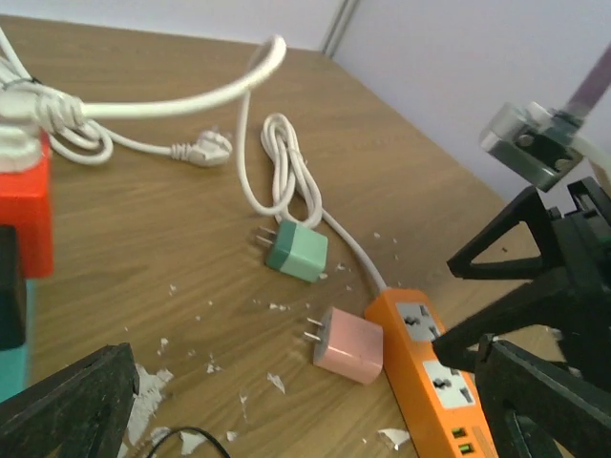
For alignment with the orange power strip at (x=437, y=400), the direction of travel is right.
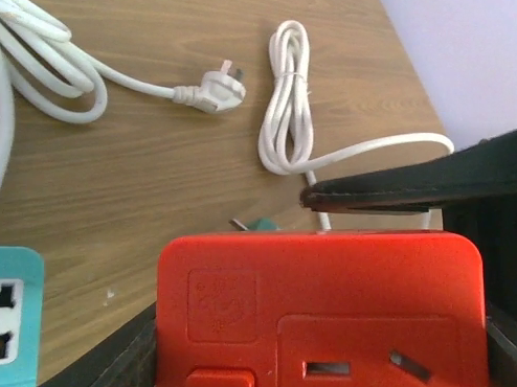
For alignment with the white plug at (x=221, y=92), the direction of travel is left.
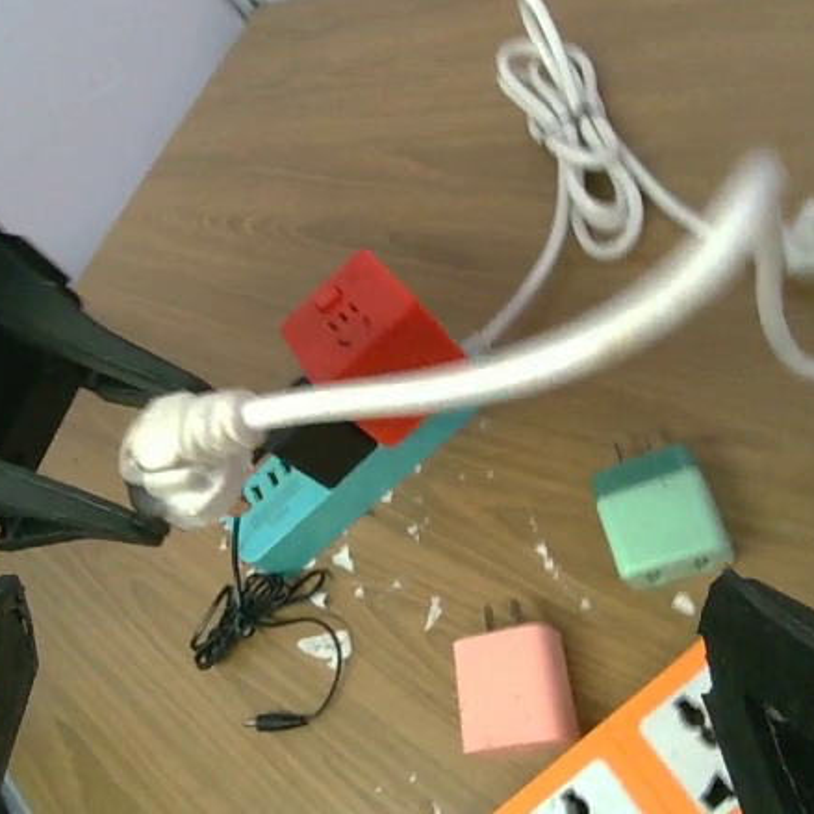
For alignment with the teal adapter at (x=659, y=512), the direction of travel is right.
